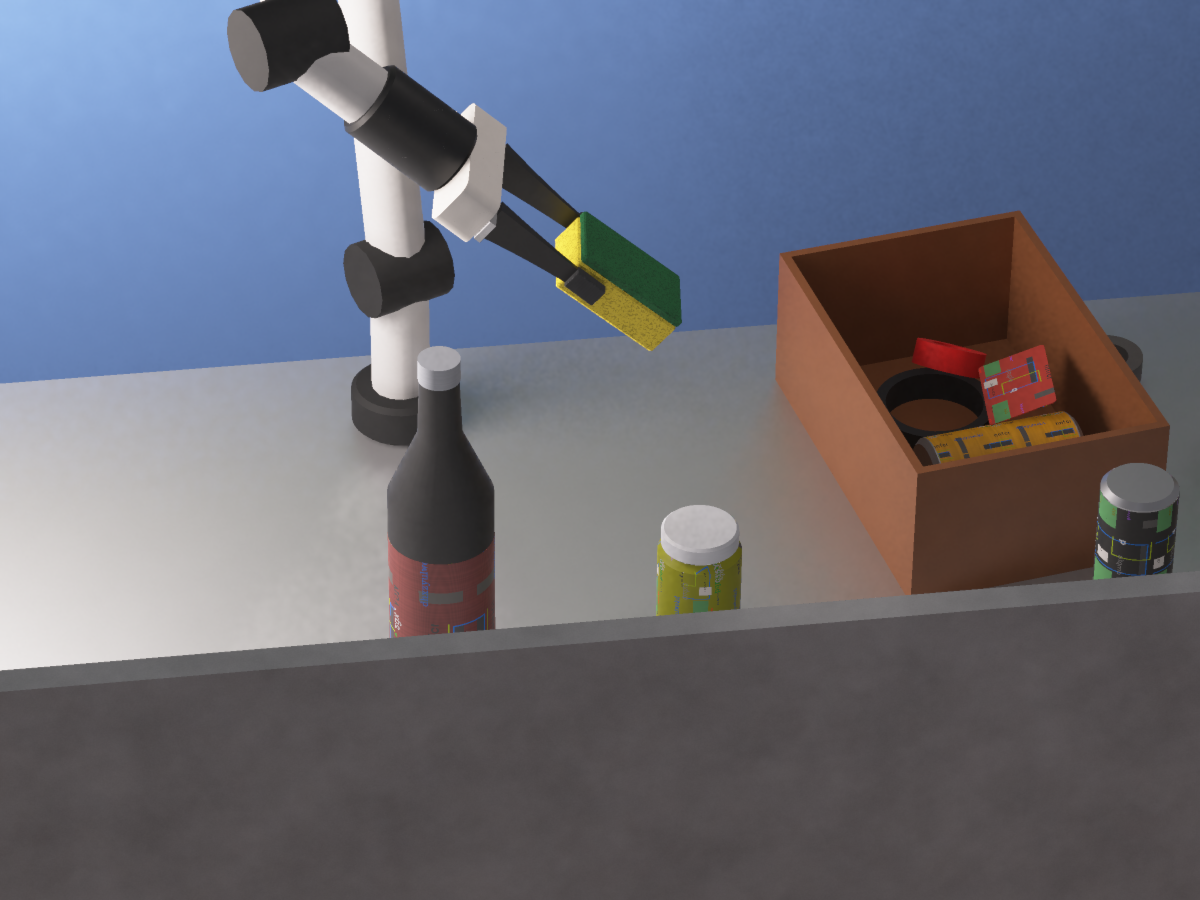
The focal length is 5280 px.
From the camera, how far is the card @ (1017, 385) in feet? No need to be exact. about 13 ft
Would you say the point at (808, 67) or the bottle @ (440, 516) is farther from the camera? the point at (808, 67)
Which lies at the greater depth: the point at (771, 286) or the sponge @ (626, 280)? the point at (771, 286)
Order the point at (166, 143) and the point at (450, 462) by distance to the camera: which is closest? the point at (450, 462)
